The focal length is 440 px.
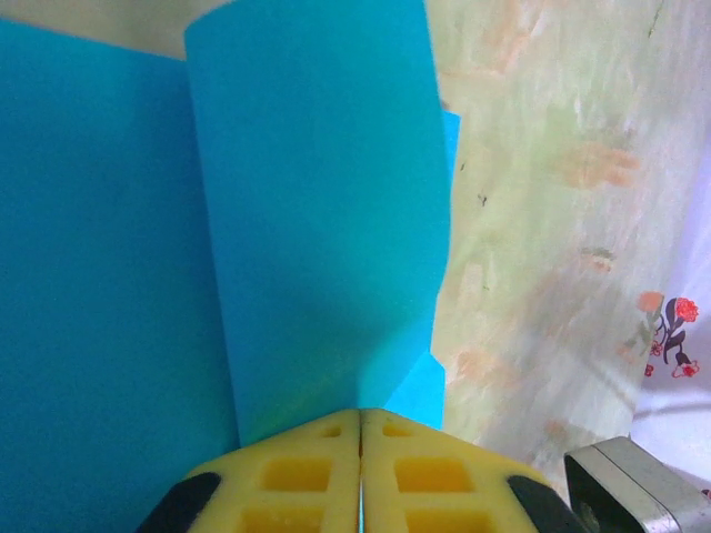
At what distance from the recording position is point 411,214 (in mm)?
78

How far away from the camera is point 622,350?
372 mm

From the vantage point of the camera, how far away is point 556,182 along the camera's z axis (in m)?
0.16

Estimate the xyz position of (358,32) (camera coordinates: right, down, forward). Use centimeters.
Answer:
(0.0, -3.3, 6.1)

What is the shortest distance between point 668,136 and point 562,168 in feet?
0.72

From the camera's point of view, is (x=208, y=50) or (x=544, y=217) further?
(x=544, y=217)

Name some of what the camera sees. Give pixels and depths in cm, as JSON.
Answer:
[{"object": "sheet", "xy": [322, 222], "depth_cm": 6.8}]

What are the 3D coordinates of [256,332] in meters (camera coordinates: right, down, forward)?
(-0.015, 0.010, 0.068)

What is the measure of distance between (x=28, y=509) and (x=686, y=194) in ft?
1.91

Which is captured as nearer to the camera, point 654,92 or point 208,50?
point 208,50

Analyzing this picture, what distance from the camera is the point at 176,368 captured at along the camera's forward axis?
63 millimetres

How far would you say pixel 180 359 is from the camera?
0.207ft

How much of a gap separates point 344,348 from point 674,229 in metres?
0.51

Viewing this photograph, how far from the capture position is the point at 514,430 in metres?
0.19

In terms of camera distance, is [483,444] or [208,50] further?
[483,444]

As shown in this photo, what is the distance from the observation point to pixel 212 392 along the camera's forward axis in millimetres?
69

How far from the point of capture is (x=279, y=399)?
0.244 feet

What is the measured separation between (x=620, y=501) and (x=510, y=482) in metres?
0.10
